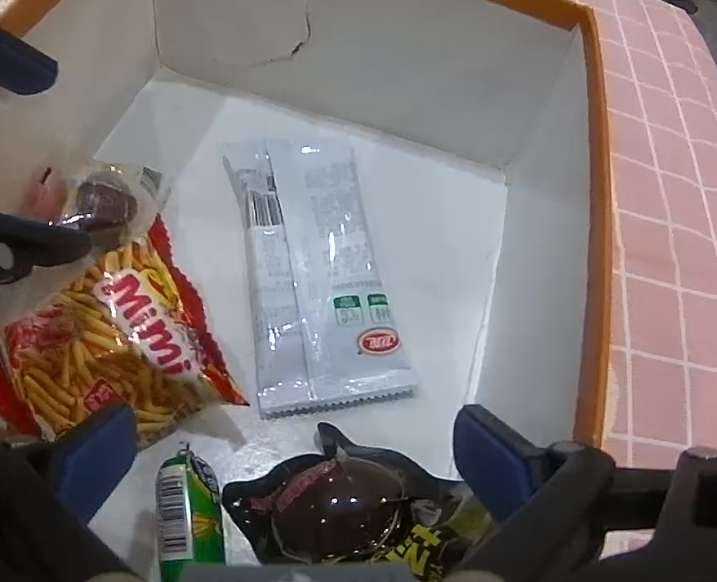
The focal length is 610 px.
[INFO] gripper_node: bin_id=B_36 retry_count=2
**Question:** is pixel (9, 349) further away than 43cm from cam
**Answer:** No

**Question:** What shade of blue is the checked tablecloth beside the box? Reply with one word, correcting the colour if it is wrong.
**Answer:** Pink

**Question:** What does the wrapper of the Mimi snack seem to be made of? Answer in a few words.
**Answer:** Thin, shiny plastic film

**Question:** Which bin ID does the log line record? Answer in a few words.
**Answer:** B_36

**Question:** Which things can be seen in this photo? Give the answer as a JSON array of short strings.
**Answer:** ["white box with orange-brown rim", "Mimi snack bag", "white plastic packet", "green packaged item with barcode", "black package with a dark brown round item", "clear package with a dark round item", "pink checked cloth", "black and blue gripper fingers"]

